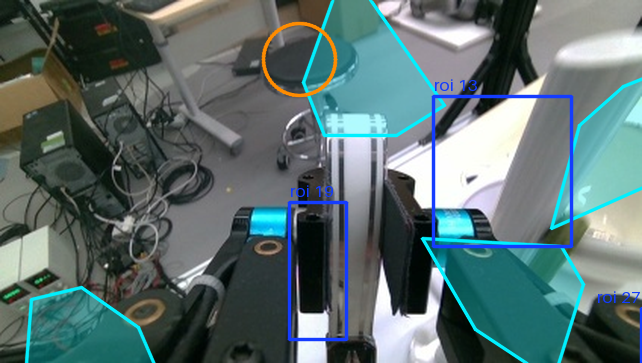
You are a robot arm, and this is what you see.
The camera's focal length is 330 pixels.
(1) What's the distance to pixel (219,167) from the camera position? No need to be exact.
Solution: 1.4 m
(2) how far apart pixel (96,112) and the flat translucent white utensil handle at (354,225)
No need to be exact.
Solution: 1.5 m
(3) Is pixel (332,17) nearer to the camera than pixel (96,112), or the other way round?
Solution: pixel (96,112)
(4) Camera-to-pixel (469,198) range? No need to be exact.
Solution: 0.4 m
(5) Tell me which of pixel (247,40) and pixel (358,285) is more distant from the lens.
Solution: pixel (247,40)
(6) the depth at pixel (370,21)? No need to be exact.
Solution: 2.2 m
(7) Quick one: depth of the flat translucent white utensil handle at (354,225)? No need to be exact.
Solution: 0.1 m
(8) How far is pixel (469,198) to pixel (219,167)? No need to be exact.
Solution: 1.2 m
